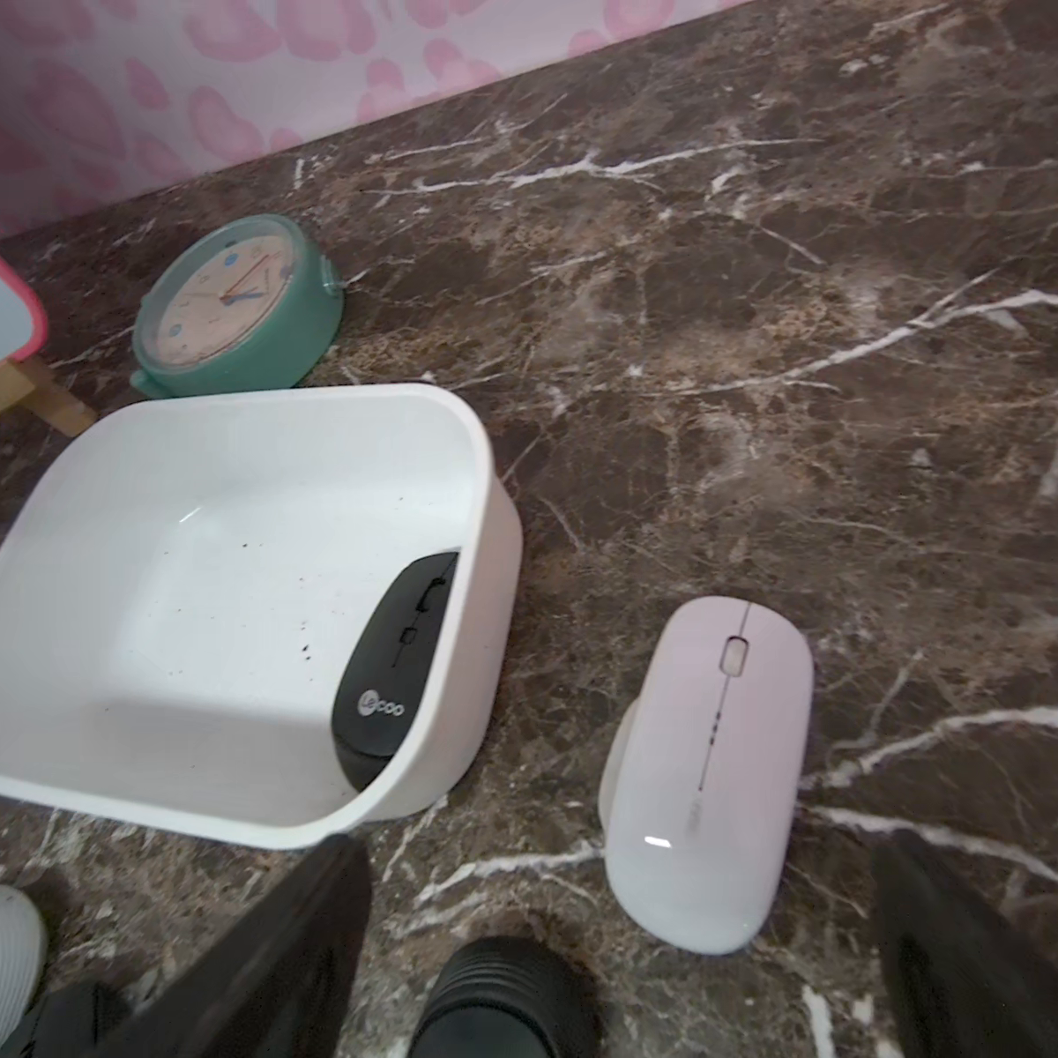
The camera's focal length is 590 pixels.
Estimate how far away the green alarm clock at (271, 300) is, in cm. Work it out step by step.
Actual size ≈ 13.2 cm
Opposite edges: (139, 312), (343, 295)
Size in the image = √((343 − 139)² + (312 − 295)²) = 205 px
Distance from the camera = focal length × actual size ÷ size in the image = 590 × 13.2 ÷ 205 = 38.0 cm
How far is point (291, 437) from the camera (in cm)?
29.0
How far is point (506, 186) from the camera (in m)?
0.40
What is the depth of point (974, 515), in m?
0.23
